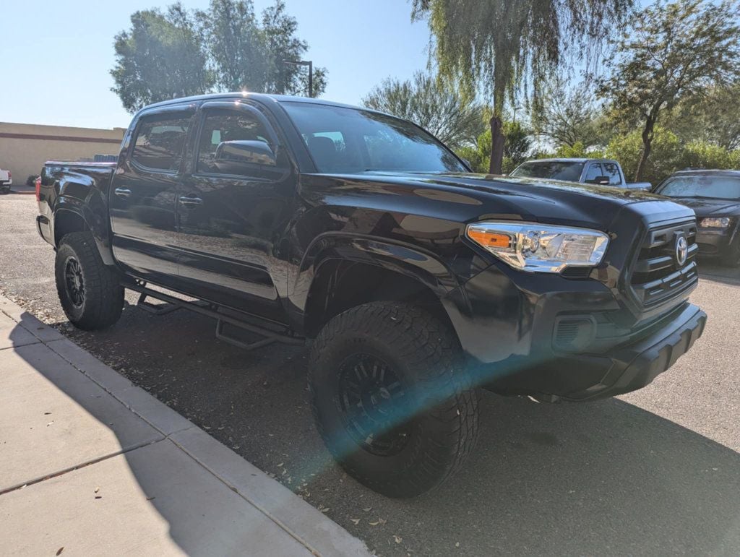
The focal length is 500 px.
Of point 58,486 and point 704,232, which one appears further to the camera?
point 704,232

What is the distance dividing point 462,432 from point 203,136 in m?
2.51

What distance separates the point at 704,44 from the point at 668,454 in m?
16.0

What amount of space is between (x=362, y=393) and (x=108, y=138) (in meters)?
35.7

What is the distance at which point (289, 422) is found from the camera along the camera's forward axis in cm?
303

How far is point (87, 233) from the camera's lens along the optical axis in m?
4.30

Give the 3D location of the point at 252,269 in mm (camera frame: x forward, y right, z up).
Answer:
(2852, -672, 50)

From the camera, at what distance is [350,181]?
7.89ft

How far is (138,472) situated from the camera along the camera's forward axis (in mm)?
2420

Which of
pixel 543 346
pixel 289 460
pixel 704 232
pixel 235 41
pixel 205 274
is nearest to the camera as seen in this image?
pixel 543 346

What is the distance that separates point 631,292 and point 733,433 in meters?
1.73

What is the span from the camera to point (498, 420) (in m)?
3.10

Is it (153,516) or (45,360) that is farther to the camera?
(45,360)

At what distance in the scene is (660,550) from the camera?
6.71 ft

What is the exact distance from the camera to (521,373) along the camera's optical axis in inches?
76.9

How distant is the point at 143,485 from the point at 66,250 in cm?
287

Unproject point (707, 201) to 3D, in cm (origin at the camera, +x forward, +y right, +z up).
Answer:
(881, 596, 135)

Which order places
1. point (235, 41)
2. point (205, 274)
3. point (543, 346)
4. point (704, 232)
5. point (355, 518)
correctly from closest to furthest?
1. point (543, 346)
2. point (355, 518)
3. point (205, 274)
4. point (704, 232)
5. point (235, 41)

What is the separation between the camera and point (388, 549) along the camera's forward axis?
2023 mm

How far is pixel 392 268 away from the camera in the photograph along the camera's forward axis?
2178mm

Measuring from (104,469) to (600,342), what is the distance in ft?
7.72

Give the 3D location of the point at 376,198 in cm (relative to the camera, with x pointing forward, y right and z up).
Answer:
(227, 3, 36)

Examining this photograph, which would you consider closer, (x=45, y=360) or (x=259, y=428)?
(x=259, y=428)
